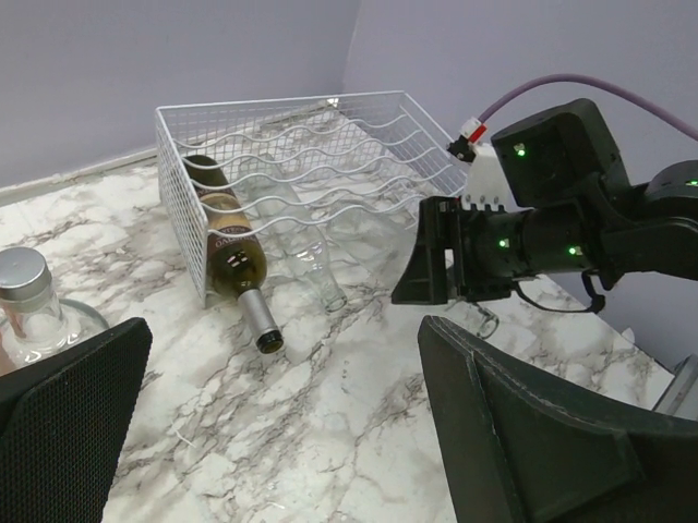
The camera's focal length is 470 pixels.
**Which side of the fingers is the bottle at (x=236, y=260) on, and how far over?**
Left 2.8in.

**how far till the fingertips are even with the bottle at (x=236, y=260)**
About 10.7in.

